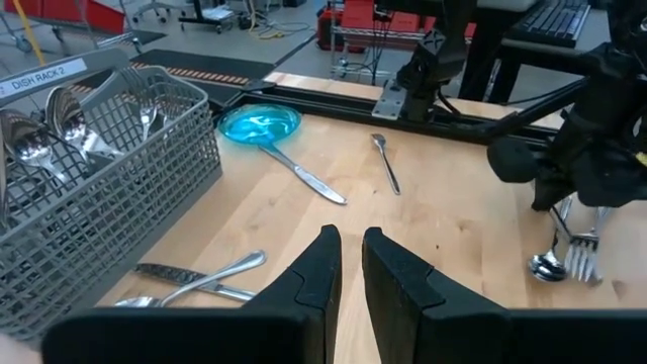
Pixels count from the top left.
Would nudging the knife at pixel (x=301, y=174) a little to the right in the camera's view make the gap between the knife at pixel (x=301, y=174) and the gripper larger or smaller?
smaller
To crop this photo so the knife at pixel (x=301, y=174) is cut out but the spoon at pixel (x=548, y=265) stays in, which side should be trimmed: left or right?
left
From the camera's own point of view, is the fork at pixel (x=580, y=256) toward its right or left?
right
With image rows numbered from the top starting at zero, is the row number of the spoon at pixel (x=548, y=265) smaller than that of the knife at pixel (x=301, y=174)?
no
